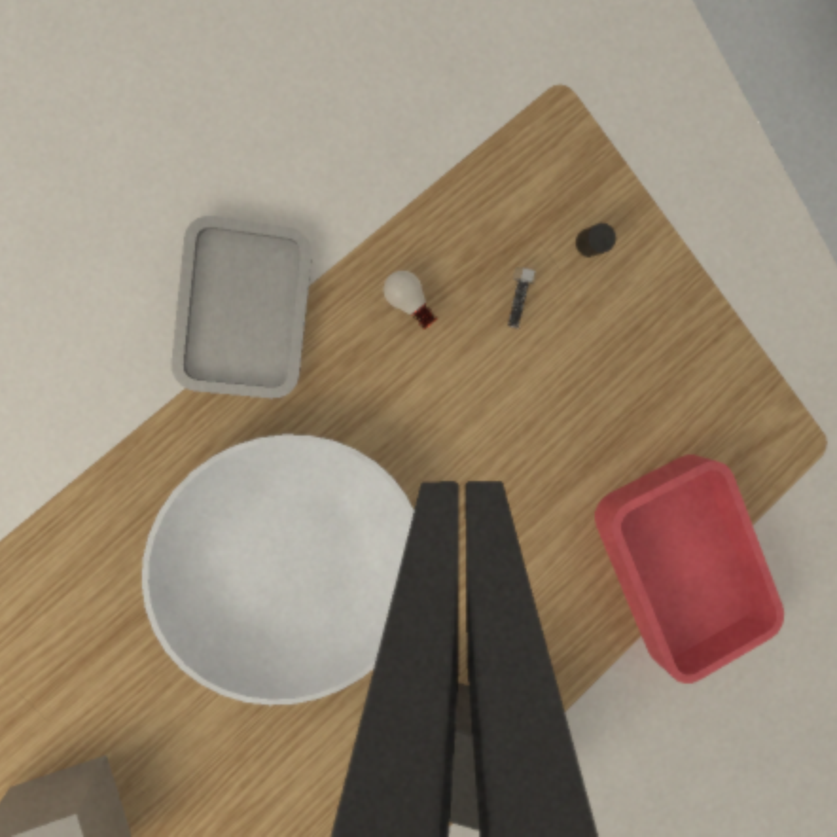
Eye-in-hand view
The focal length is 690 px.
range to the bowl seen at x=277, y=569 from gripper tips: 31.3 cm.
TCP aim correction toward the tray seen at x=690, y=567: Right by 15.1 cm, down by 24.4 cm.
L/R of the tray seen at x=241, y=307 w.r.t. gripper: Left.
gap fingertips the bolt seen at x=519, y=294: 31.1 cm.
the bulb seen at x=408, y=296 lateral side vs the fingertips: Left.
